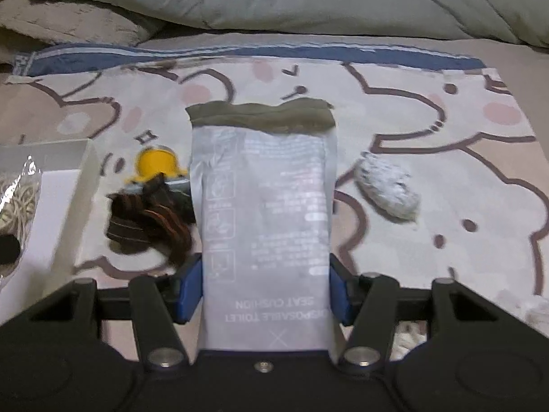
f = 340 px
The white yarn ball measures 46 mm across.
The vector from the bag located at x=1, y=201 to the grey toilet seat cushion packet located at x=264, y=208 has a length of 177 mm.
Of the white yarn ball and the grey toilet seat cushion packet, the one sitting further away is the white yarn ball.
Seen from the camera, the bag lies at a depth of 170 mm.
